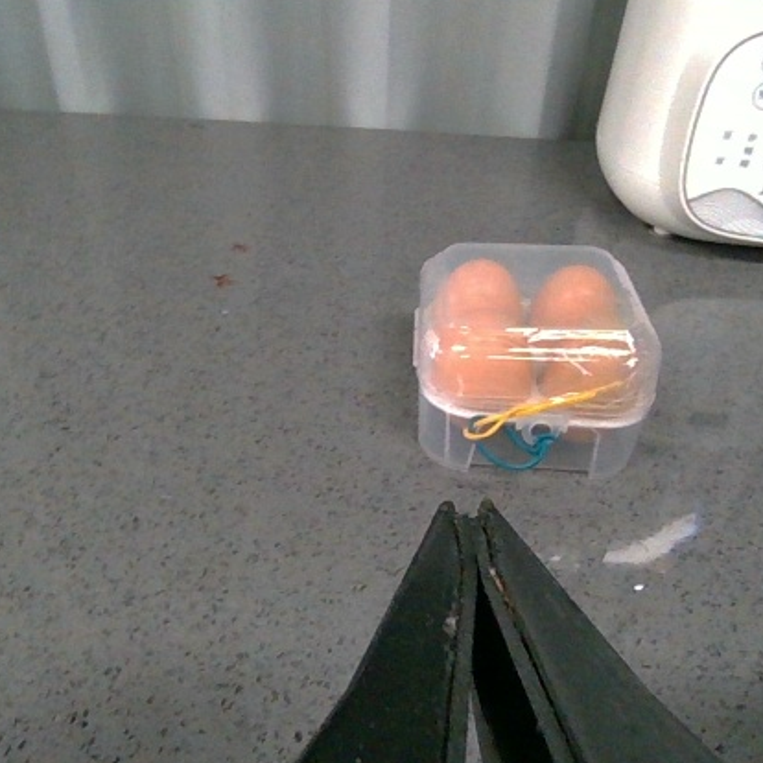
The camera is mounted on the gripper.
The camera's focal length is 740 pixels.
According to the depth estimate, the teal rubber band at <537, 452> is 30.2 cm from the camera.
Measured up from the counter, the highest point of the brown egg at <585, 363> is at 6.1 cm.
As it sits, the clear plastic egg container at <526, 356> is 6.5 cm tall.
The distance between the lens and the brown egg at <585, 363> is 29.1 cm.
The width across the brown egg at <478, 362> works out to 3.9 cm.
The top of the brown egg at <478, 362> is 5.9 cm above the counter.
